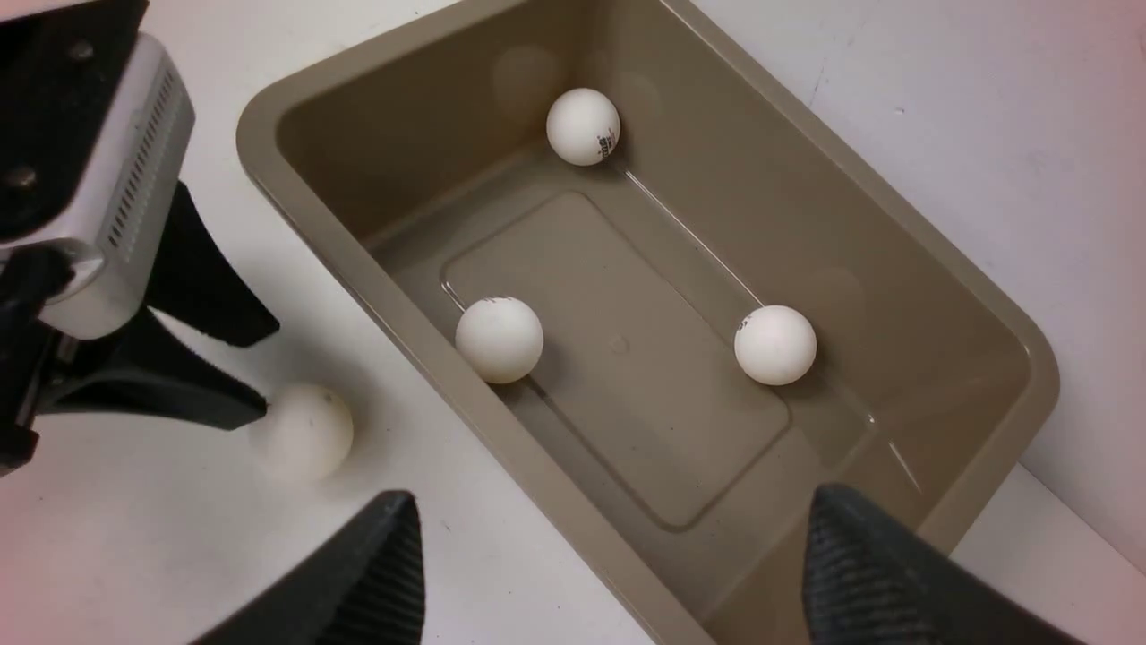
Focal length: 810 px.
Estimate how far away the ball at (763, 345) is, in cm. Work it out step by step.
Physical span ≈ 3.9 cm
Endpoints: (734, 345), (816, 345)
Span in the image = 816 - 734 = 82 px
Distance = focal length × physical span / span in the image = 810 × 3.9 / 82 = 38.5 cm
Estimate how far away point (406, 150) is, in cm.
38.3
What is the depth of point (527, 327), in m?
0.36
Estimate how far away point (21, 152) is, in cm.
17.9
